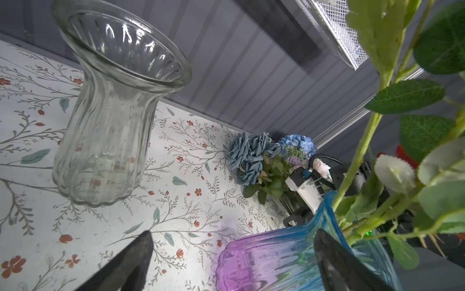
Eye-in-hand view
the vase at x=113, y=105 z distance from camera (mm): 139
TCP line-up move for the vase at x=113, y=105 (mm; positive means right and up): (-100, +54)
